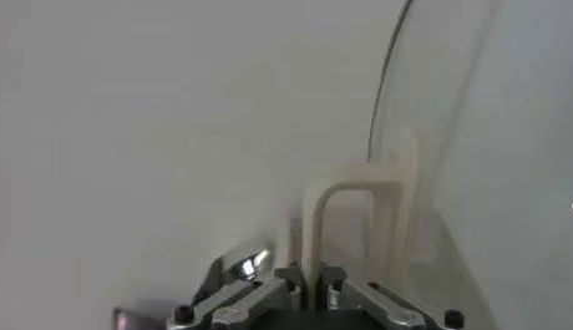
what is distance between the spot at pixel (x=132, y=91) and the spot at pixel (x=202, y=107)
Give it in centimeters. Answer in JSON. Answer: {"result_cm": 9.1}
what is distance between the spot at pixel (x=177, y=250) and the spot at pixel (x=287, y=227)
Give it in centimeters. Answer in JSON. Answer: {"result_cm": 19.6}
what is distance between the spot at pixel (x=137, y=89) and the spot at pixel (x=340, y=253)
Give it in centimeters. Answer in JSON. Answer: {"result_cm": 37.0}
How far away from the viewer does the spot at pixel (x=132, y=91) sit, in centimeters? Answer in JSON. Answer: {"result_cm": 53.3}
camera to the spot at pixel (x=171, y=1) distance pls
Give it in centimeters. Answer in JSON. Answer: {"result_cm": 48.3}
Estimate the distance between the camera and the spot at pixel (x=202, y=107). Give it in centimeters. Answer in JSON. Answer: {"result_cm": 54.1}
